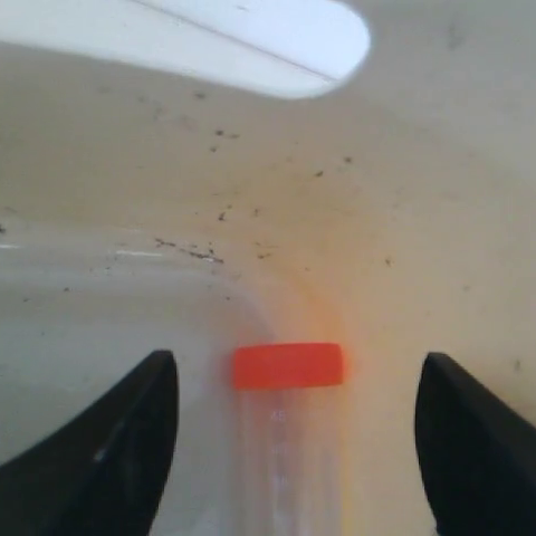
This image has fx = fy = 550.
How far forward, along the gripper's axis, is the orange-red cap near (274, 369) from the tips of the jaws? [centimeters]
approximately 3.9 cm
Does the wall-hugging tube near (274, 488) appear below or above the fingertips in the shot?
below
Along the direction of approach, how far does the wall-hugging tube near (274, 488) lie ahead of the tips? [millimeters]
approximately 28 mm
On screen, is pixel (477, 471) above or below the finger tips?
below
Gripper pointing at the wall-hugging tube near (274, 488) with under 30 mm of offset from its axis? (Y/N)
N
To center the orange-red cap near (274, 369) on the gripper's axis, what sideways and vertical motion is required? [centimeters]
0.8 cm left, then 2.0 cm down
